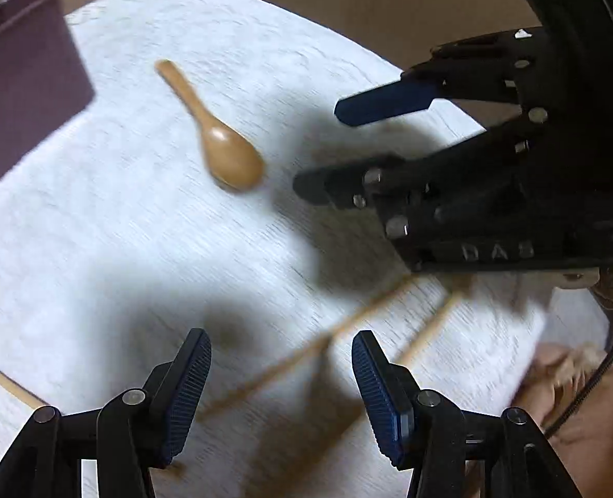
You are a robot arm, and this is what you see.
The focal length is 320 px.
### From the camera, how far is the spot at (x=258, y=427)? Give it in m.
0.143

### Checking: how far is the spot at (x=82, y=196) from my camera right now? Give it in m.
0.165

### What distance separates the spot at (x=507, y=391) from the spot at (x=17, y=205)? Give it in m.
0.360

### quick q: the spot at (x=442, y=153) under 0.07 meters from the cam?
No.

